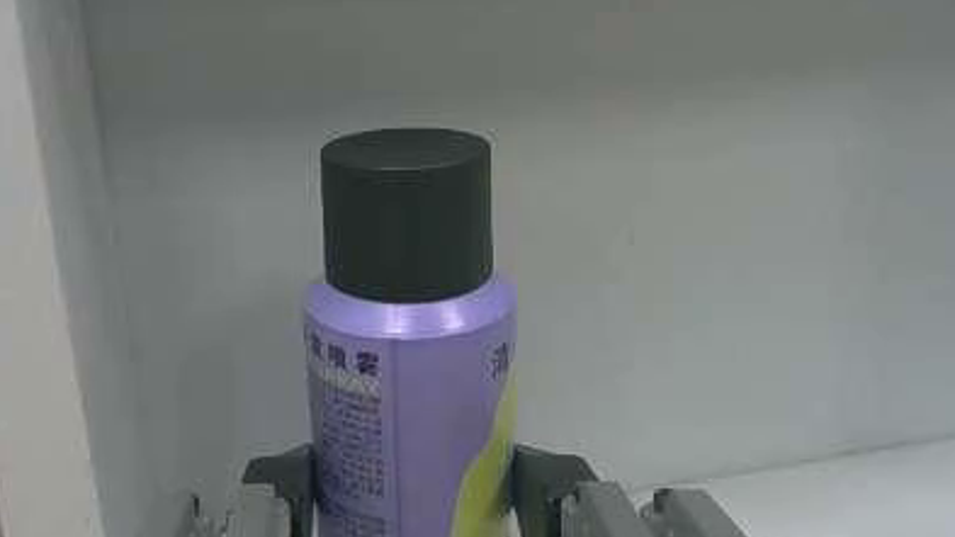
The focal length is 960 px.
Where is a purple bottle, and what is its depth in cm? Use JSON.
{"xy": [407, 307], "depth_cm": 17.8}
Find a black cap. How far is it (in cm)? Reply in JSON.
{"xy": [407, 190], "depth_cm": 17.2}
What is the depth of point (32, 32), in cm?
15.9
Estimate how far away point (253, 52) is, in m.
0.242
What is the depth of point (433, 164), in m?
0.172
